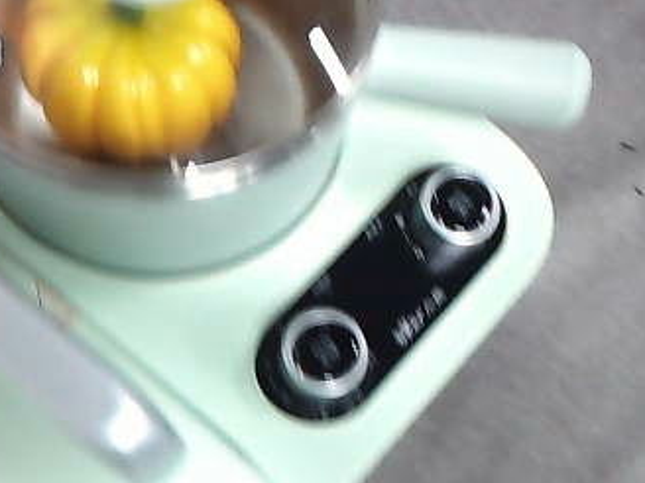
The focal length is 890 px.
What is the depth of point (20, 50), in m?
0.312
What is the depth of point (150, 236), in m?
0.305
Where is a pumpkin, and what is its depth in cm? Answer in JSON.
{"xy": [134, 85], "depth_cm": 31.5}
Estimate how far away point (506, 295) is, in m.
0.371
